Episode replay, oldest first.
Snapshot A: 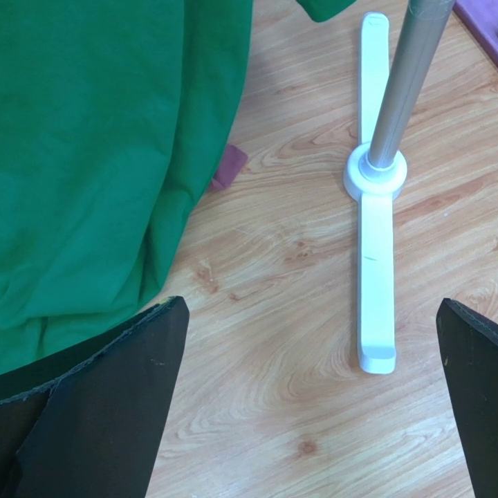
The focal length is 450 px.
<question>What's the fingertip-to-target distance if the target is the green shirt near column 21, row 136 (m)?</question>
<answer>0.247 meters.</answer>
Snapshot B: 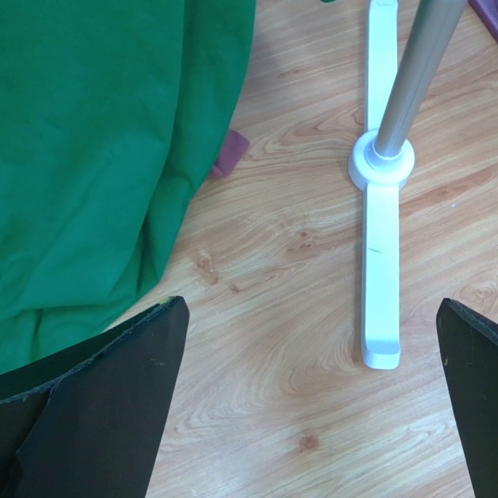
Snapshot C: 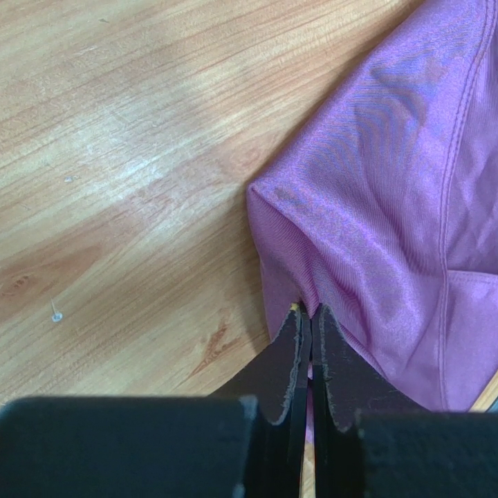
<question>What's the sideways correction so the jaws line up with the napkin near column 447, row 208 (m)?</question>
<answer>Right by 0.075 meters.</answer>
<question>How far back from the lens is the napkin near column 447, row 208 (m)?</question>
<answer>0.254 meters.</answer>
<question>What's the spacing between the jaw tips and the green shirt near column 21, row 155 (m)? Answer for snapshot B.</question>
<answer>0.247 meters.</answer>
